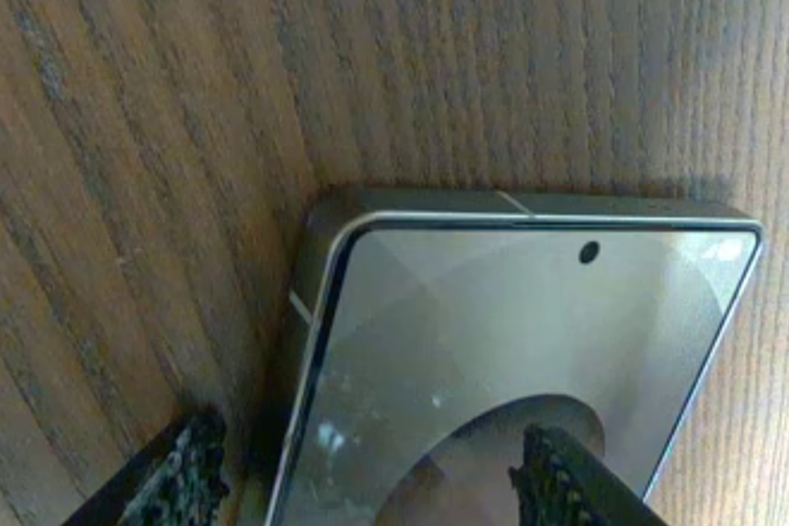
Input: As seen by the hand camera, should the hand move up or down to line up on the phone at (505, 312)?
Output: It has to go up to point at the phone at (505, 312).
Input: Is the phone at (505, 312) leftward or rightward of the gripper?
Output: I'd say right.
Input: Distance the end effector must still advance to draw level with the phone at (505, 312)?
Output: 1.6 cm forward.
